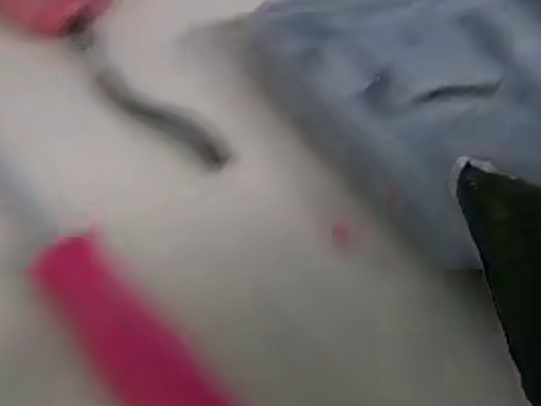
As for point (447, 65) and point (527, 290), the farther away is point (447, 65).
Taking point (7, 298) as the reference, point (483, 99) is farther away by 0.125 m.
In this image, the depth of point (411, 141) is roughly 0.275 m.
The distance separating point (7, 298) and point (447, 65) is roughly 0.198 m.
In camera coordinates, point (318, 141) has a depth of 0.274 m.
The camera sees point (451, 117) at a depth of 0.296 m.
